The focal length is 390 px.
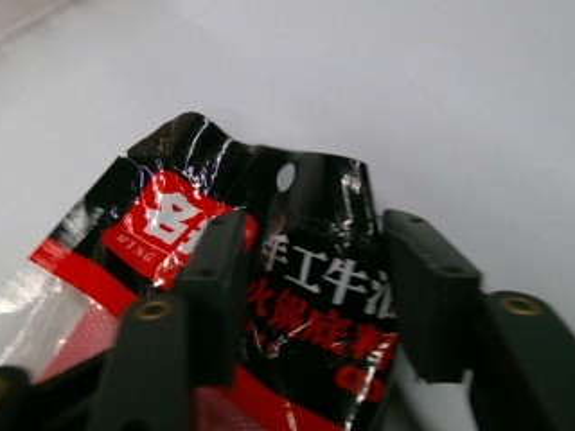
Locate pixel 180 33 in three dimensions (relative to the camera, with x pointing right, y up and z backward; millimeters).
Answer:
(-46, 79, -168)

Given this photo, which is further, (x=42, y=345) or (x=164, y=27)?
(x=164, y=27)

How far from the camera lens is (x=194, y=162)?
0.312 feet

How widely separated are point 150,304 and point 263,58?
0.122 meters

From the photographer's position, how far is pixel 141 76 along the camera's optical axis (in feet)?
0.520

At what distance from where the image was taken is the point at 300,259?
0.081m

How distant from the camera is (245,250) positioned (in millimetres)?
82

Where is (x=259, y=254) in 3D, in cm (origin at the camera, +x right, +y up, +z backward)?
(-0.6, -0.8, -8.4)

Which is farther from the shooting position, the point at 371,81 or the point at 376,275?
the point at 371,81

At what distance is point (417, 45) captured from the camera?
151 millimetres

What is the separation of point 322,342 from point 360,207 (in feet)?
0.101

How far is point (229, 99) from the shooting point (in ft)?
0.485

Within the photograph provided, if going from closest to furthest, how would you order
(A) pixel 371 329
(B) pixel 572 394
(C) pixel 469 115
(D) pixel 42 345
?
(B) pixel 572 394, (A) pixel 371 329, (D) pixel 42 345, (C) pixel 469 115

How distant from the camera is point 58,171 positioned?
0.140 m

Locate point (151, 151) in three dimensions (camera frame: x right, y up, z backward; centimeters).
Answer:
(-3.4, 1.6, -9.6)

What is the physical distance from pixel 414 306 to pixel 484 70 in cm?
11.0

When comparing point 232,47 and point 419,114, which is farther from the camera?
point 232,47

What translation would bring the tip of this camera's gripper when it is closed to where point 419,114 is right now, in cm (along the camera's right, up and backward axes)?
(3.9, 4.2, -2.4)

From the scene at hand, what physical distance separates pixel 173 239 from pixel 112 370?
44mm

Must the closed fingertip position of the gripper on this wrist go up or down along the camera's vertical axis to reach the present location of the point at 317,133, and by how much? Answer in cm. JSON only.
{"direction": "up", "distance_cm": 3.5}

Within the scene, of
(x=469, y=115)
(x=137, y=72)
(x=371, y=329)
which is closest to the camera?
(x=371, y=329)

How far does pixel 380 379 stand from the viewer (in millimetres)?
78

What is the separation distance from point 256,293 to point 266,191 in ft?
0.076

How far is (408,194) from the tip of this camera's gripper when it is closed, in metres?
0.035

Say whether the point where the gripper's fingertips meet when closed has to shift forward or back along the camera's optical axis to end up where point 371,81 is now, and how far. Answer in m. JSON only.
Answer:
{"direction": "forward", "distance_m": 0.033}

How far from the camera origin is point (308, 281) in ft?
0.273
